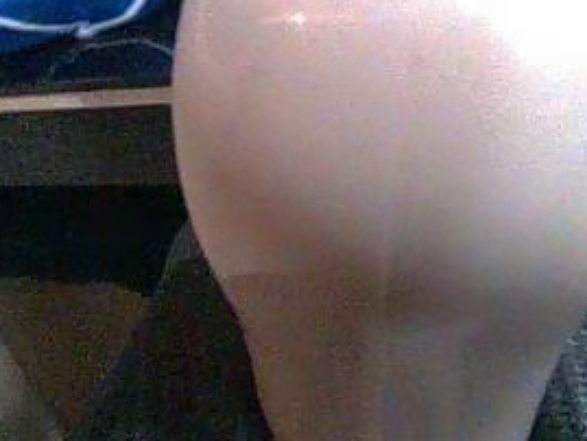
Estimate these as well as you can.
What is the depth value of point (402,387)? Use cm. 5.8 centimetres.
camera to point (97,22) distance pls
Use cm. Close to 55.8 centimetres.
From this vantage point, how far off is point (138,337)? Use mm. Its depth is about 71 millimetres.
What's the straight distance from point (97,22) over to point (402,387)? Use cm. Approximately 53.5 centimetres.
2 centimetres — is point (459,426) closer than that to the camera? No.
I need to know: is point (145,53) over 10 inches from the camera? Yes.
